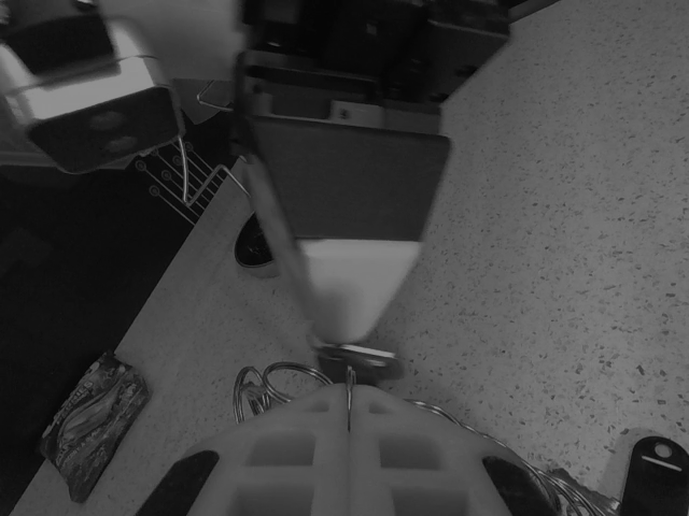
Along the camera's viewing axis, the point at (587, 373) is 0.23 meters out.
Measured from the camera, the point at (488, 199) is 0.36 meters away.
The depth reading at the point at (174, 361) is 0.47 meters.
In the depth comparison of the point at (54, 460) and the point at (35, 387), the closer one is the point at (54, 460).
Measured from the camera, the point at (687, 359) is 0.21 meters away.
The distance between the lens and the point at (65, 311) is 0.54 meters.
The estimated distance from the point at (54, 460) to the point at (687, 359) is 0.54 meters.
